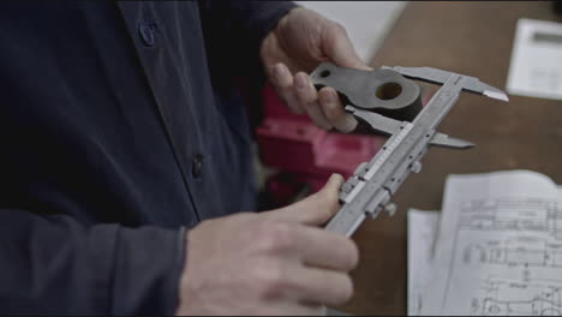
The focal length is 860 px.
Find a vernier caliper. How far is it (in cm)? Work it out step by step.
Position in the image: (400, 132)
Endpoints: (338, 231), (426, 67)
Span in the image = √((426 - 338)² + (231 - 67)²) = 186 px
True span ≈ 15.5 cm
Depth = focal length · true span / span in the image = 860 · 15.5 / 186 = 71.7 cm
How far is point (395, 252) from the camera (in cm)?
98.4
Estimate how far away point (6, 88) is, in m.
0.699
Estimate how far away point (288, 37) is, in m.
0.940
